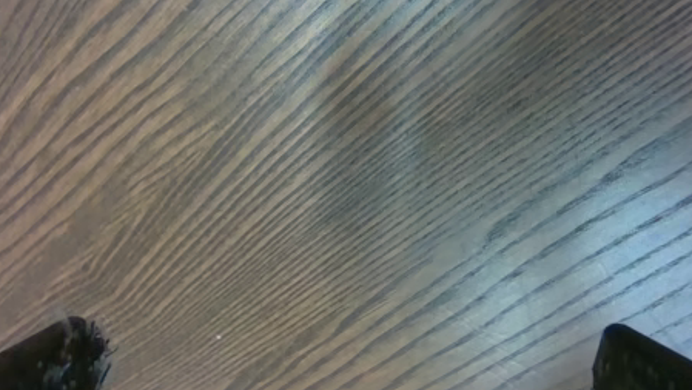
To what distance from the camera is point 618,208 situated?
0.585 feet

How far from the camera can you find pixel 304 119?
0.190m

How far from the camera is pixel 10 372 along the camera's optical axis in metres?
0.072

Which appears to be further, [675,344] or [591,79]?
[675,344]

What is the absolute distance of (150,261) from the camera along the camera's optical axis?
239 mm

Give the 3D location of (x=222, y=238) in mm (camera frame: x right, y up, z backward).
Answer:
(-54, -19, -223)

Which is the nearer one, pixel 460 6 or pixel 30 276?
pixel 460 6

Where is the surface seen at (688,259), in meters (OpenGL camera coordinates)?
(0.125, -0.024, -0.181)

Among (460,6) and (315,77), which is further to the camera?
(315,77)

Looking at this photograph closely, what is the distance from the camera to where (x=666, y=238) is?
17.9cm

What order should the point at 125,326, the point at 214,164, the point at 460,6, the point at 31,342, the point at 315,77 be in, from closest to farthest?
1. the point at 31,342
2. the point at 460,6
3. the point at 315,77
4. the point at 214,164
5. the point at 125,326

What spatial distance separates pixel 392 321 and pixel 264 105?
10.8 cm

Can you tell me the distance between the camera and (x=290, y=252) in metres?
0.218

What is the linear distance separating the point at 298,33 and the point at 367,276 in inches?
4.08

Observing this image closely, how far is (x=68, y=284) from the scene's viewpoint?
0.847 feet

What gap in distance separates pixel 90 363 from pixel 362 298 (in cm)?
13.9

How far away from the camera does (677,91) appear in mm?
157

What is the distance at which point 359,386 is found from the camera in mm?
244

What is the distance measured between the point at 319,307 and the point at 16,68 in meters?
0.165

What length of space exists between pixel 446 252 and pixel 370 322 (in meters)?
0.051

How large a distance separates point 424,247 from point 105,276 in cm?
15.8

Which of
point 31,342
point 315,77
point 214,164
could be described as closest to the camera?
point 31,342

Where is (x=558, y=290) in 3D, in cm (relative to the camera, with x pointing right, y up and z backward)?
(8.4, -3.8, -19.8)
